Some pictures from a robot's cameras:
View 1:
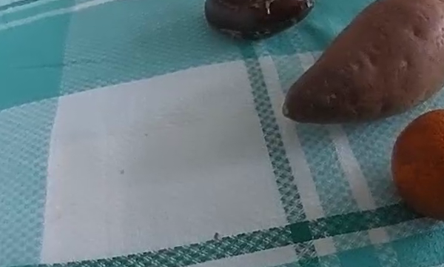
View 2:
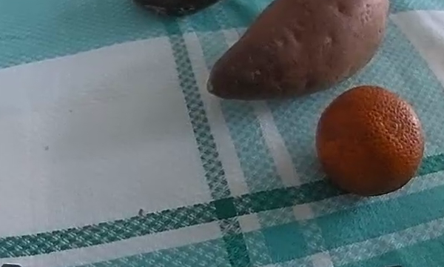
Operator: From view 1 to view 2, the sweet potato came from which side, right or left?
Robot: right
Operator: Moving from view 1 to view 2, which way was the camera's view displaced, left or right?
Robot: right
